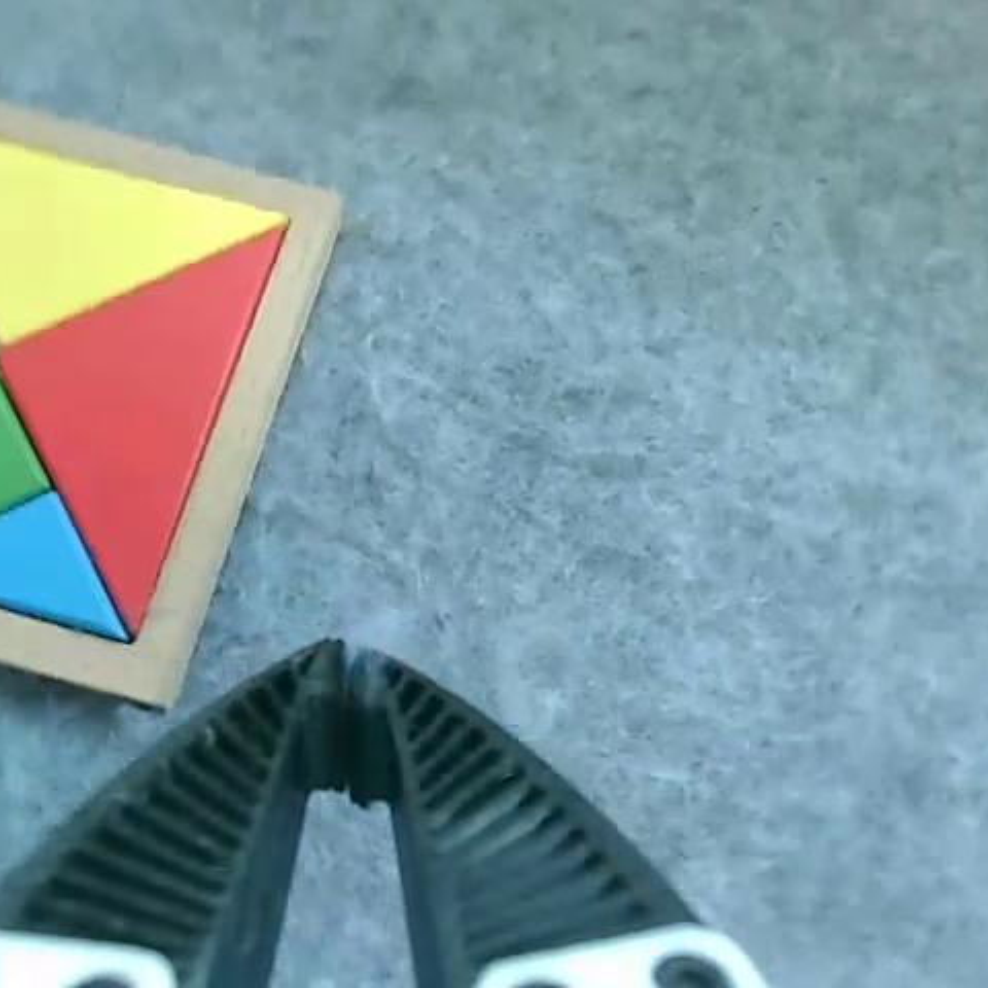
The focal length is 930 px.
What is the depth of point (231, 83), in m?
0.232
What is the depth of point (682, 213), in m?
0.231
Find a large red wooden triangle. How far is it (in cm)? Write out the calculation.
Location: (120, 390)
Endpoints: (1, 356), (210, 432)
Size in the image = √((210 - 1)² + (432 - 356)²) = 222 px
Physical size ≈ 4.6 cm
Depth = focal length × physical size / size in the image = 930 × 4.6 / 222 = 19.3 cm
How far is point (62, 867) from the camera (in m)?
0.085
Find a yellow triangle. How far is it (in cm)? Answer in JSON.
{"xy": [50, 235], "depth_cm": 20.4}
